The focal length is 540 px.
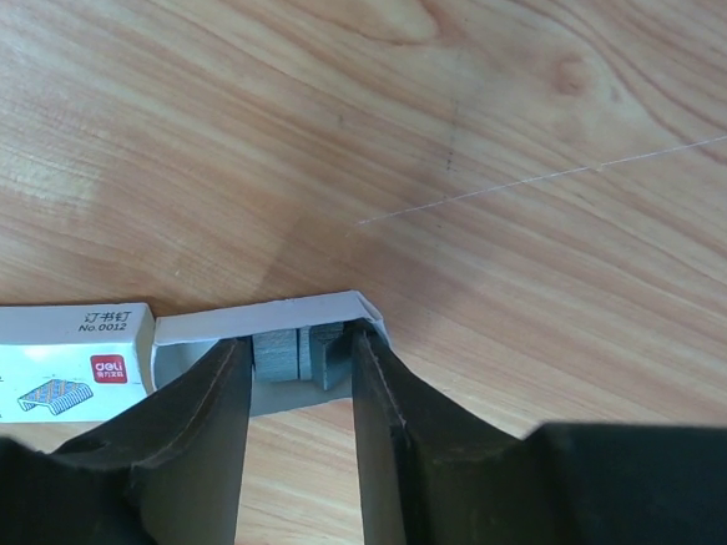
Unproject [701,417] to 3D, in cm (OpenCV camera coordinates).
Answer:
(11.4, 4.9, 19.5)

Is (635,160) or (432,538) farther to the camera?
(635,160)

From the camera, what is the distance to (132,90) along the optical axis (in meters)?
0.108

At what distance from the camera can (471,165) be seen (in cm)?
13.0

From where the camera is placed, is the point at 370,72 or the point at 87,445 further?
the point at 370,72

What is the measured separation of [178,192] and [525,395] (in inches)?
4.97

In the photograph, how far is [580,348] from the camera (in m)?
0.170

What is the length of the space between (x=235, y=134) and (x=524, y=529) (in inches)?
3.94

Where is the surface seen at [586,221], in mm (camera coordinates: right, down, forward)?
(56, -13, 143)

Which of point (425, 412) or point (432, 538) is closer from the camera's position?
point (432, 538)

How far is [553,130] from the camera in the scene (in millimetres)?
127

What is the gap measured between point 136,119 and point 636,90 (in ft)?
0.360

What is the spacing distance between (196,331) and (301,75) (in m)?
0.071

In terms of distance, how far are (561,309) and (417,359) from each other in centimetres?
4.3

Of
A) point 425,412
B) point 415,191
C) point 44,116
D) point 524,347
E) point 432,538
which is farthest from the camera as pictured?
point 524,347

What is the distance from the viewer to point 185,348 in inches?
5.55

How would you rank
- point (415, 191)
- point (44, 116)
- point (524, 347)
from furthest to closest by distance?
point (524, 347) > point (415, 191) > point (44, 116)

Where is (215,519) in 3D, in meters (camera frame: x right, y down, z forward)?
(-0.025, 0.042, 0.088)

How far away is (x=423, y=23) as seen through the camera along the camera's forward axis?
0.360ft

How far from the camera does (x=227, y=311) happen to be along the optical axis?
144 mm

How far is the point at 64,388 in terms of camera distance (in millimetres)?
134

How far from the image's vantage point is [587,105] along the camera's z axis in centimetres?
12.5

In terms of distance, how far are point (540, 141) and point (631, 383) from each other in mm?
96
